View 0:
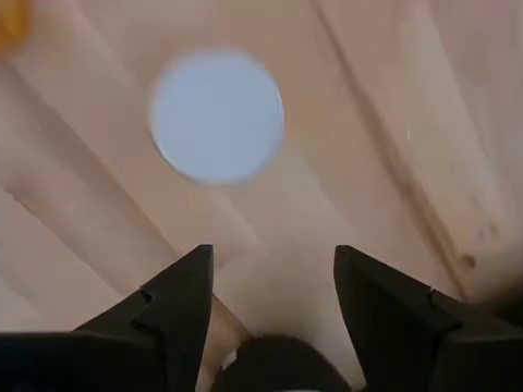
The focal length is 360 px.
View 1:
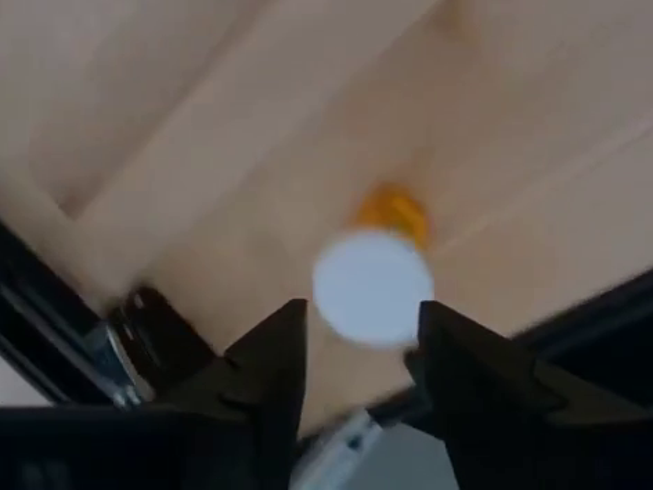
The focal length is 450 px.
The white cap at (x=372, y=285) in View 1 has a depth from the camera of 7 inches.
